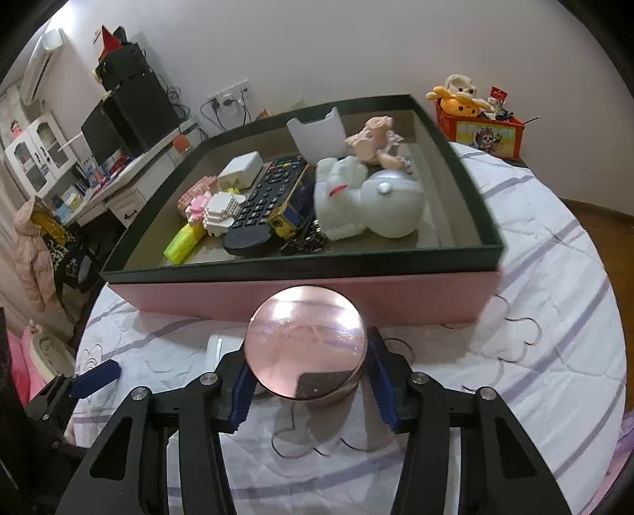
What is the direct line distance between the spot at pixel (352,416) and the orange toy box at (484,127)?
94.2 cm
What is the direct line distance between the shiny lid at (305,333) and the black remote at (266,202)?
13.9 cm
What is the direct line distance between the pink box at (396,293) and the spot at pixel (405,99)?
23.5 cm
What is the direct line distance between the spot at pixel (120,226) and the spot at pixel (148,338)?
172.7 cm
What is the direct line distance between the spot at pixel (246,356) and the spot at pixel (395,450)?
8.2 cm
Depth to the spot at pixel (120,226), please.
132.3 cm
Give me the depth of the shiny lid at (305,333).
9.1 cm
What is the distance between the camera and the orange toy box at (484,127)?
58.0 cm
